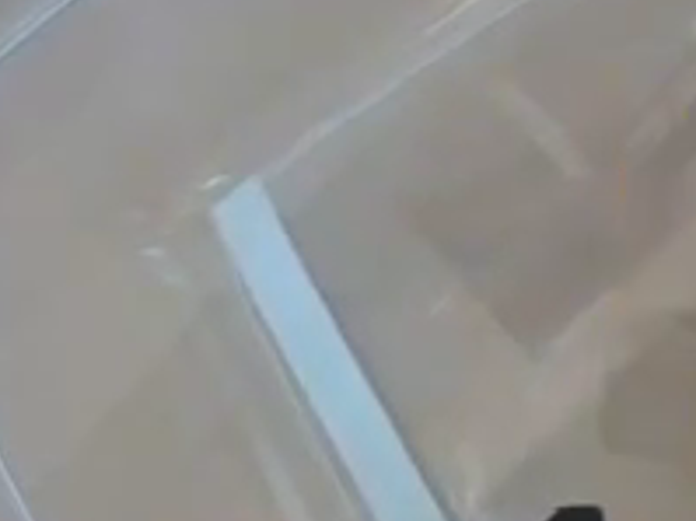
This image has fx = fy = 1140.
> What's the camera's distance to point (33, 442)? No need to be exact.
The camera is 23 cm from point (33, 442).
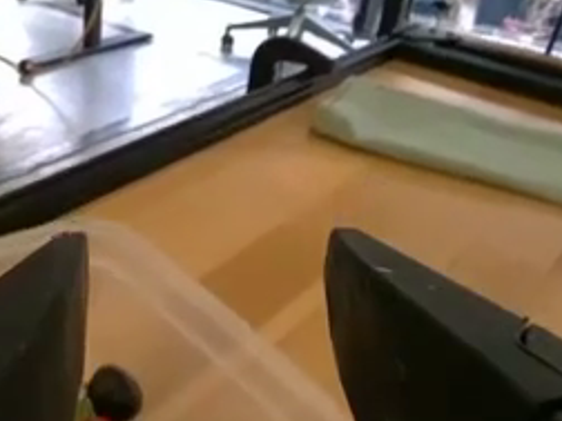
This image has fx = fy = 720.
> What's the camera's distance to point (384, 168)? No need to be exact.
The camera is 57 cm from point (384, 168).
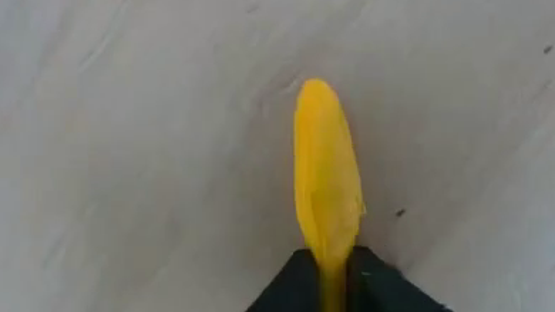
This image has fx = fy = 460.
> What's the camera's distance to point (480, 0)? No need to be exact.
The camera is 9 cm from point (480, 0).
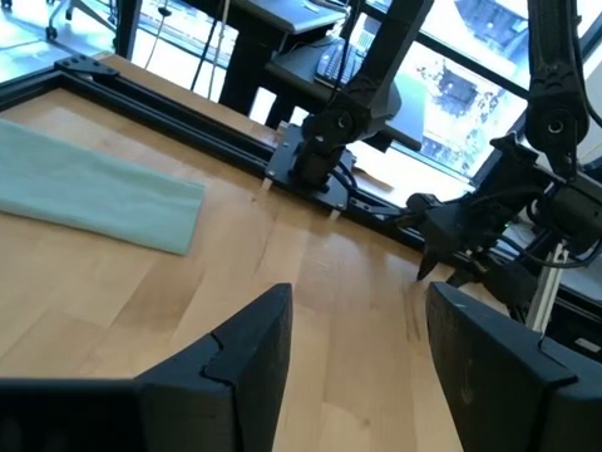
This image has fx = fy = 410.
> What's the camera's distance to point (40, 270)? No need to be exact.
The camera is 34 cm from point (40, 270).
